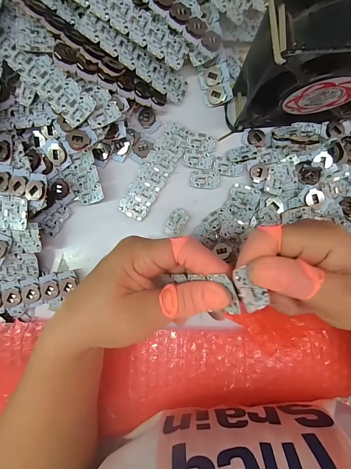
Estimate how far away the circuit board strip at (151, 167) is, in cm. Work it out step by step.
Endpoints: (182, 126), (128, 216)
Real span: about 11.0 cm
Apparent span = sqrt((182 - 128)^2 + (216 - 126)^2) = 105 px
Focal length: about 260 px
Distance = focal length * real span / apparent span = 260 * 11.0 / 105 = 27.2 cm
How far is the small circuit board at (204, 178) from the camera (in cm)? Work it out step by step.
Endpoints: (189, 179), (219, 180)
Real span: about 3.1 cm
Apparent span = sqrt((219 - 189)^2 + (180 - 179)^2) = 30 px
Distance = focal length * real span / apparent span = 260 * 3.1 / 30 = 26.9 cm
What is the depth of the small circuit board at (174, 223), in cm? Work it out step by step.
Endpoints: (183, 209), (167, 237)
Real span: about 3.3 cm
Apparent span = sqrt((183 - 167)^2 + (237 - 209)^2) = 32 px
Distance = focal length * real span / apparent span = 260 * 3.3 / 32 = 26.8 cm
